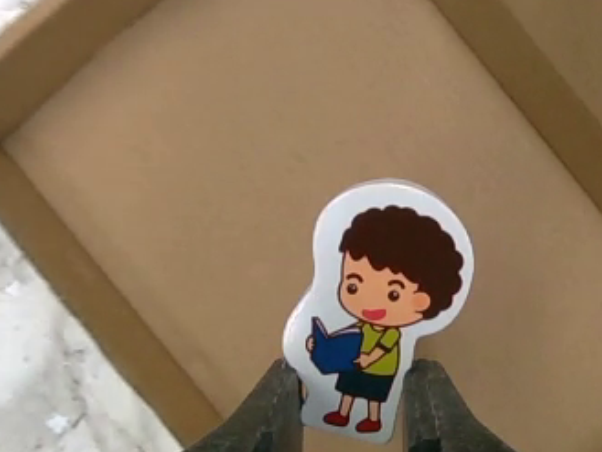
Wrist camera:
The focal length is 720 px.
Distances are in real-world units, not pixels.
Please determine how far apart pixel (x=13, y=319) and pixel (x=13, y=55) are. -> 80 mm
What's the spatial distance between pixel (x=279, y=191) and pixel (x=337, y=152)? -> 21 mm
what depth is pixel (x=337, y=152) at -> 219 mm
